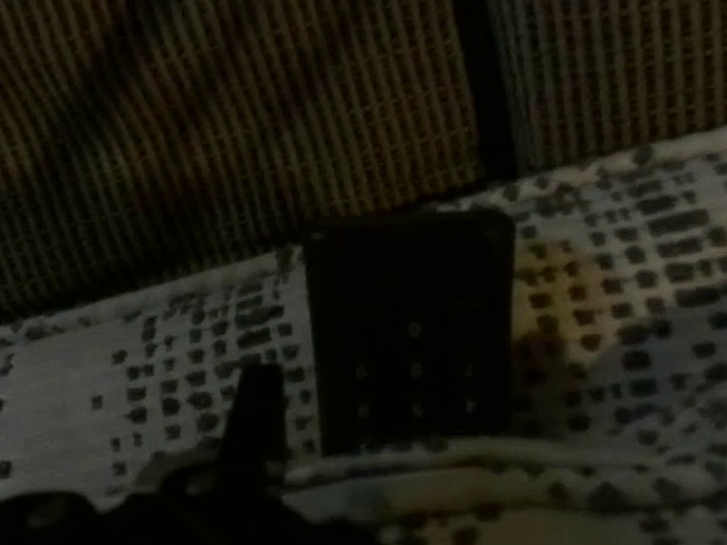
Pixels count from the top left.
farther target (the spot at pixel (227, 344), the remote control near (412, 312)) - The spot at pixel (227, 344)
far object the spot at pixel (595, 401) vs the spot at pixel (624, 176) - The spot at pixel (624, 176)
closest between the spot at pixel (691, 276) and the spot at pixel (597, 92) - The spot at pixel (691, 276)
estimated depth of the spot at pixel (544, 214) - 23.8 cm
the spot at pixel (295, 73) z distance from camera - 27.1 cm
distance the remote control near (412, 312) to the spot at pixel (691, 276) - 7.0 cm
